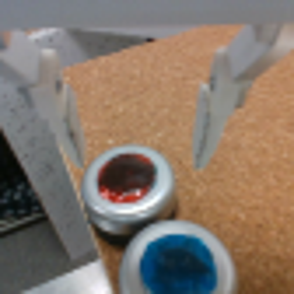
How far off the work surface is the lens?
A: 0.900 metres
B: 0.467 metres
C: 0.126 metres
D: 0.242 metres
D: 0.242 metres
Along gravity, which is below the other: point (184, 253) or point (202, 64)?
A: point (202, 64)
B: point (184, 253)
A: point (202, 64)
